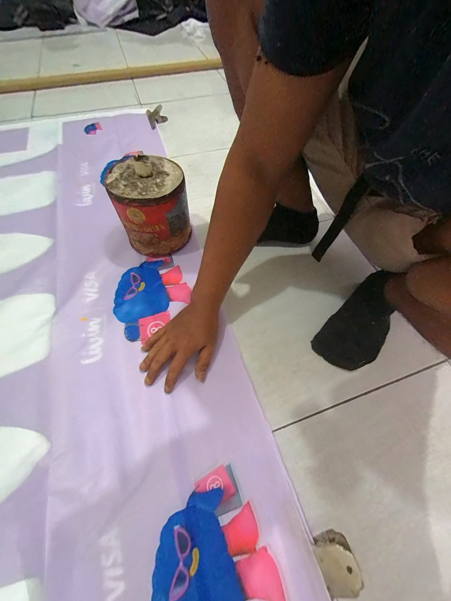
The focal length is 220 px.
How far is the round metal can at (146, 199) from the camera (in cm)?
47.6
